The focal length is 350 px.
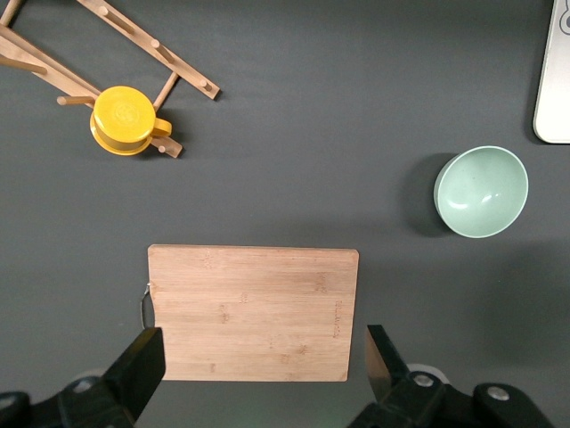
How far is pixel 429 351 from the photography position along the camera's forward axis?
2.005ft

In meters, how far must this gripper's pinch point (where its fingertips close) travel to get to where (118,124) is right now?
0.35

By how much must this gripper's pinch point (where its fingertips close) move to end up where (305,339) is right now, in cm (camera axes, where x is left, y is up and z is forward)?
(-4.1, -14.3, 41.8)

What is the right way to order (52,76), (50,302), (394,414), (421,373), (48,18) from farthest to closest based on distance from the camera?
(50,302) → (48,18) → (52,76) → (421,373) → (394,414)

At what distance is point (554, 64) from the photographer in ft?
1.67

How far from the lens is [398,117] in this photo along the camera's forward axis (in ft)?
1.71

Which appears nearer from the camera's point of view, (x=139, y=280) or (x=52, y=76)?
(x=52, y=76)

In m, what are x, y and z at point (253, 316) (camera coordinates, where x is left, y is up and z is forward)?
(0.057, -0.164, 0.569)

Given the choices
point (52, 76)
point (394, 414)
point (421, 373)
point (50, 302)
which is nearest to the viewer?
point (394, 414)

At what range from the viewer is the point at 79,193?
52.2 cm

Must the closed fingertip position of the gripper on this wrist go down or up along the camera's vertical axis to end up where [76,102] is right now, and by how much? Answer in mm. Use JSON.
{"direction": "up", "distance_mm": 196}

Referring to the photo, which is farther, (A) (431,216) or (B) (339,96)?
(A) (431,216)

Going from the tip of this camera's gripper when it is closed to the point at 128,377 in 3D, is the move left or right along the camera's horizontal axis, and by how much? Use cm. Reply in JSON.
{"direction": "left", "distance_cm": 4.4}

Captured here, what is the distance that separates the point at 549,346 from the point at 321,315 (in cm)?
42.8

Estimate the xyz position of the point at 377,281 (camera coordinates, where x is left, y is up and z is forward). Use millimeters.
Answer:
(-150, -106, 577)

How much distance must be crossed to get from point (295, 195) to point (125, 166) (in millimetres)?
261

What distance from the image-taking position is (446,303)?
0.59 meters

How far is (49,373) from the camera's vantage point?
58.6 centimetres

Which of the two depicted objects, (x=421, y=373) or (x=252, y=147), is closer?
(x=421, y=373)

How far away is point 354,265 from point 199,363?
31.0 cm

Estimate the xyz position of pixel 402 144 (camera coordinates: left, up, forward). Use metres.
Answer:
(-0.176, 0.112, 0.529)

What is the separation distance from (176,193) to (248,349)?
285 millimetres

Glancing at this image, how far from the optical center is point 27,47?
1.487 ft

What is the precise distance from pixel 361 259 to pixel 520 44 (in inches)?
15.68

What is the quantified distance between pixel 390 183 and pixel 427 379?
46.5 centimetres

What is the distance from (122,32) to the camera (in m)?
0.43

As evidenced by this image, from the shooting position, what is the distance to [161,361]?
148 millimetres
